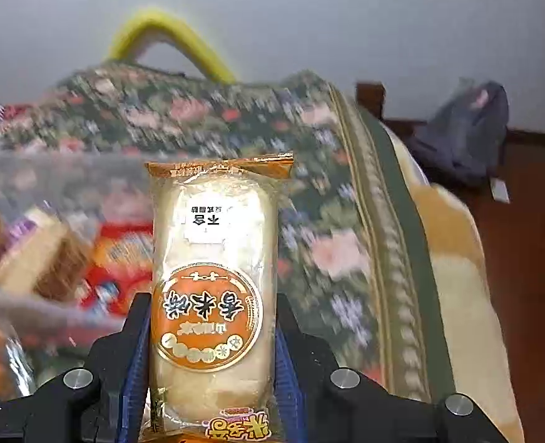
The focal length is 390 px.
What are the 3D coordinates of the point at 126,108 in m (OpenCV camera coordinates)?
(-0.228, -0.181, 0.563)

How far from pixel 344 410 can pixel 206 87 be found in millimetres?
645

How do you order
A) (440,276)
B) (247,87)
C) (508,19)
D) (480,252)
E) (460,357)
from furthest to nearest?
1. (508,19)
2. (247,87)
3. (480,252)
4. (440,276)
5. (460,357)

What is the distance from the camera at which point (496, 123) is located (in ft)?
3.951

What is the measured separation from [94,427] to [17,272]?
23.7 cm

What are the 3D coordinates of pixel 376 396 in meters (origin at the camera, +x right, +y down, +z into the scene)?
(0.023, 0.036, 0.074)

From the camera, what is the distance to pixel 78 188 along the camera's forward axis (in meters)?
0.329

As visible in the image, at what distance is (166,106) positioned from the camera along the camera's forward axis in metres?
0.582

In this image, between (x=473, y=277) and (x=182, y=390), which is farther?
(x=473, y=277)

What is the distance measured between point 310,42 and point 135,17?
25.98 inches

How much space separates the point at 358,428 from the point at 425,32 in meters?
1.550

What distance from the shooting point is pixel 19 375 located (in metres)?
0.207

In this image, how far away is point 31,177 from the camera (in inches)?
12.66

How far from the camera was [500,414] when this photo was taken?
0.803 feet

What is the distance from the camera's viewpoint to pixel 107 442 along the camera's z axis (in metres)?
0.060

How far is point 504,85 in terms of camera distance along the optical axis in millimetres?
1413

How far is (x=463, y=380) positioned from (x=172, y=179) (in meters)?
0.260

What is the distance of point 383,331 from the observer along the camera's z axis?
271mm

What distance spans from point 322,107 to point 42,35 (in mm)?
1320

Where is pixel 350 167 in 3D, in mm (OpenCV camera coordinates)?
(90, -60, 432)

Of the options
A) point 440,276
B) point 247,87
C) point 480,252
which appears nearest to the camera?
point 440,276

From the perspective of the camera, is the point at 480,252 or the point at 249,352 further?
the point at 480,252
